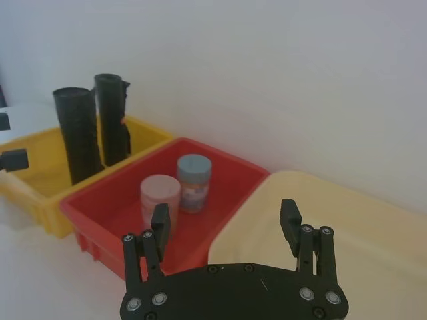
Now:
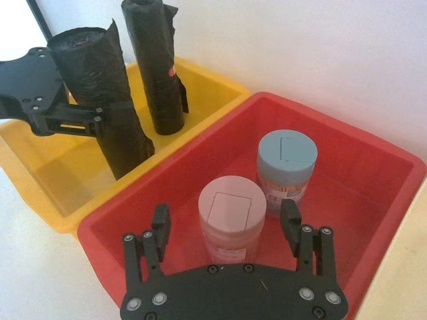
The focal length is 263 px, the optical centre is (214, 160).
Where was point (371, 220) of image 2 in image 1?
hidden
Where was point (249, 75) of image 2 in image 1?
[174, 128]
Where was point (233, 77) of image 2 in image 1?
[164, 130]
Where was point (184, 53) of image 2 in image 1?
[130, 112]
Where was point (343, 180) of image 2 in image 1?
[233, 190]
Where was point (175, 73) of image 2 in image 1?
[124, 122]
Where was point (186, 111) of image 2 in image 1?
[128, 152]
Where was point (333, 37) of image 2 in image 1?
[221, 107]
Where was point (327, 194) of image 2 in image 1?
[223, 199]
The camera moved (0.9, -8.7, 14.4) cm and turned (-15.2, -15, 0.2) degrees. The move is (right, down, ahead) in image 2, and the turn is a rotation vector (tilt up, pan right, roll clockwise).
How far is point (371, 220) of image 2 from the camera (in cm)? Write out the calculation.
In image 1: hidden, so can't triangulate
Depth ~ 25.7 cm
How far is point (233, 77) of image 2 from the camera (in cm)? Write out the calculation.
In image 1: (164, 130)
Lens distortion: small
Without the rotation = (164, 130) rotated by (15.2, 15, -0.2) degrees = (233, 56)
Shift in y = 56 - 77 = -21 px
Pixels from centre = 56 - 160 = -104 px
Depth = (focal length * move down - pixels from centre * move ahead) / shift = (263 * (-8.7) - (-104) * 14.4) / (-21) = (-2288.1 - (-1497.6)) / (-21) = -790.5 / (-21) = 37.6 cm
